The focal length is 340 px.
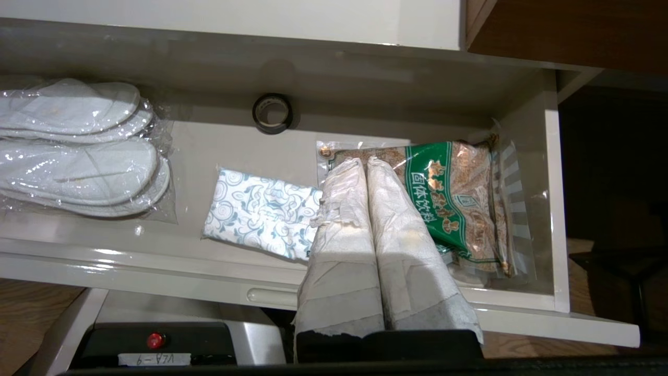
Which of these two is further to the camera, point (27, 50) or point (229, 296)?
point (27, 50)

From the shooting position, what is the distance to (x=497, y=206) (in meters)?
0.46

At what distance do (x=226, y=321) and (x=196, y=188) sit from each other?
25.6 centimetres

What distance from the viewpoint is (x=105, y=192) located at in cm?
48.0

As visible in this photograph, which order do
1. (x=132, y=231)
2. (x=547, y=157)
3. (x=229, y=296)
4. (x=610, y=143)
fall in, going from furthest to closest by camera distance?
(x=610, y=143)
(x=132, y=231)
(x=547, y=157)
(x=229, y=296)

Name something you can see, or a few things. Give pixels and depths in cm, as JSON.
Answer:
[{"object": "black tape roll", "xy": [273, 112], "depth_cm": 53.8}, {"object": "patterned tissue pack", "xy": [261, 211], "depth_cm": 47.1}, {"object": "bagged white slippers", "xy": [78, 150], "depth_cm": 49.8}]

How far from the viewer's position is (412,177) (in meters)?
0.47

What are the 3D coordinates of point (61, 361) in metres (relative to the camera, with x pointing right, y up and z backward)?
(-0.492, -0.306, -0.598)

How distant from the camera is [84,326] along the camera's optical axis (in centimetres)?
61.1

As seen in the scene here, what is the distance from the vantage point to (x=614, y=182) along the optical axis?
92.8 cm

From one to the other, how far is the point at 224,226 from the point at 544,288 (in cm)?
40.2

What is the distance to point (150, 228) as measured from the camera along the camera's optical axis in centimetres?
50.9

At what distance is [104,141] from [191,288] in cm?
34.0

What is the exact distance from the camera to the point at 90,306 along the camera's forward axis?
2.033 ft

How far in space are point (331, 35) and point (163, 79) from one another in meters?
0.32

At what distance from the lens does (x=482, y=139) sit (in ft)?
1.63

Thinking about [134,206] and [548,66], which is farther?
[134,206]

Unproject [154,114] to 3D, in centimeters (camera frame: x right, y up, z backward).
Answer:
(-29.2, 12.3, -53.8)
